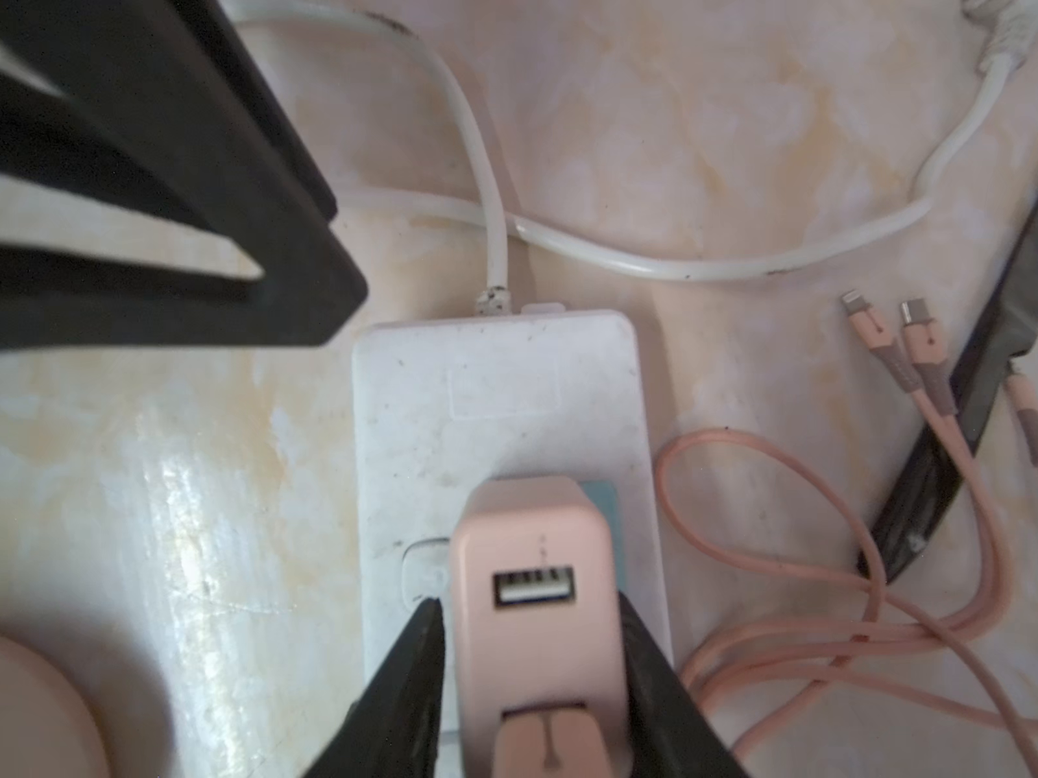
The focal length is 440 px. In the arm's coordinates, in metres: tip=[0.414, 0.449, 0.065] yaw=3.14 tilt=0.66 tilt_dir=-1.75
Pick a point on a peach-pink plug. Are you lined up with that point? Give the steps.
Peach-pink plug: pixel (532, 539)
Spot straight below the gripper: (524, 622)
Error right in the picture ≈ -0.003 m
Error up in the picture ≈ 0.020 m
Picture right, in the arm's axes = (cos(yaw), sin(yaw)) = (cos(3.14), sin(3.14)) = (-1.000, 0.002)
Picture up, in the arm's axes = (-sin(yaw), cos(yaw)) = (-0.002, -1.000)
Move = error right · picture right + error up · picture up = -0.003 · (-1.000, 0.002) + 0.020 · (-0.002, -1.000) = (0.003, -0.020) m
Target = tip + move = (0.414, 0.449) + (0.003, -0.020) = (0.417, 0.429) m
Distance to move = √(0.003² + (-0.020)²) = 0.02022 m
Lined up (within 0.02 m)? 0.02022 ≥ 0.02, so no
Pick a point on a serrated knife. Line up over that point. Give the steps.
Serrated knife: pixel (1018, 290)
Spot straight below the gripper: (524, 622)
Error right in the picture ≈ 0.193 m
Error up in the picture ≈ 0.093 m
Picture right, in the arm's axes = (cos(yaw), sin(yaw)) = (cos(3.14), sin(3.14)) = (-1.000, 0.002)
Picture up, in the arm's axes = (-sin(yaw), cos(yaw)) = (-0.002, -1.000)
Move = error right · picture right + error up · picture up = 0.193 · (-1.000, 0.002) + 0.093 · (-0.002, -1.000) = (-0.193, -0.093) m
Target = tip + move = (0.414, 0.449) + (-0.193, -0.093) = (0.221, 0.356) m
Distance to move = √((-0.193)² + (-0.093)²) = 0.214 m
Lined up before the move (within 0.02 m)? 0.214 ≥ 0.02, so no
